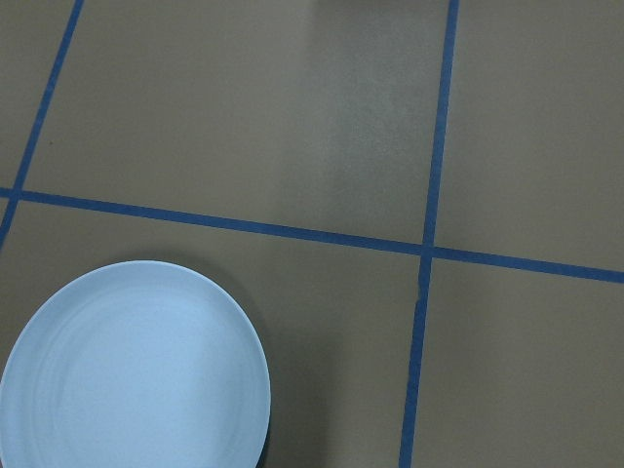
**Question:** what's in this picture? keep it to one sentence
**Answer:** a plain, pale round plate sits on a brownish-grey surface marked with a grid of dark blue lines.

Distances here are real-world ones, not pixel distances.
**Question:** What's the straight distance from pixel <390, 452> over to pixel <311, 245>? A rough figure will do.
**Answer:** 188 millimeters

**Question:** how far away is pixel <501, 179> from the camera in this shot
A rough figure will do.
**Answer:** 419 millimeters

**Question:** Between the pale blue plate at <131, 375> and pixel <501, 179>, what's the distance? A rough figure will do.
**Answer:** 379 millimeters

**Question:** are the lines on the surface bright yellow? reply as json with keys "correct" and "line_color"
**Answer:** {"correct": false, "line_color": "dark blue"}

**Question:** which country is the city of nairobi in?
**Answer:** nairobi is in kenya.

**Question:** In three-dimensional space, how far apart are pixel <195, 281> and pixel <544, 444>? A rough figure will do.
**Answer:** 320 millimeters

